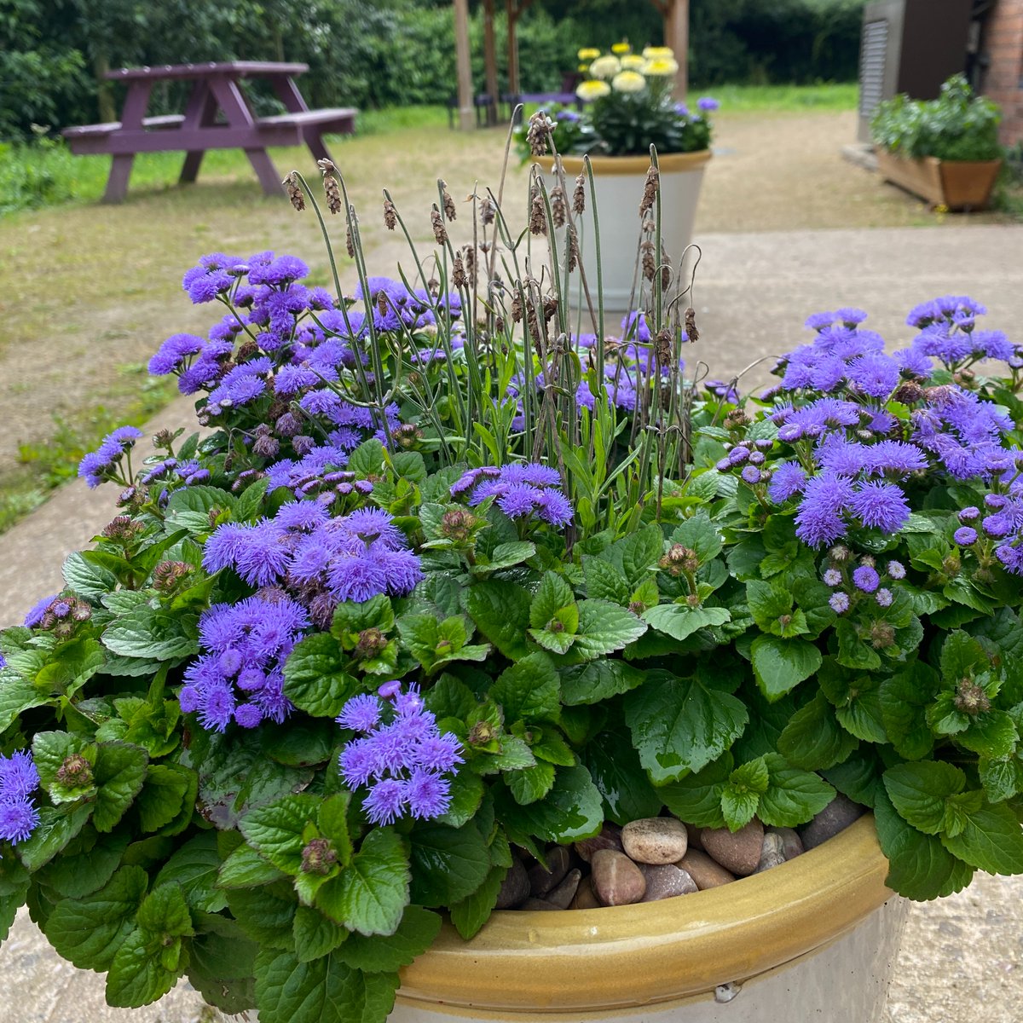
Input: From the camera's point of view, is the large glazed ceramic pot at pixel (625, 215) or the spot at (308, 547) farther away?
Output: the large glazed ceramic pot at pixel (625, 215)
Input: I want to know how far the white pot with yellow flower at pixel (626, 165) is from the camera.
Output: about 4.25 m
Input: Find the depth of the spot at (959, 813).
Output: about 2.20 m
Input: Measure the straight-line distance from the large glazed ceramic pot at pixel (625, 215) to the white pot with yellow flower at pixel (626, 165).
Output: about 0.15 m
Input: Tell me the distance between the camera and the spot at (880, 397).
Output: about 2.37 m
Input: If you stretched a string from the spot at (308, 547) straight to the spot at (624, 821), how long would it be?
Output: about 0.63 m
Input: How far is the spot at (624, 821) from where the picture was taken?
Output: about 2.24 m
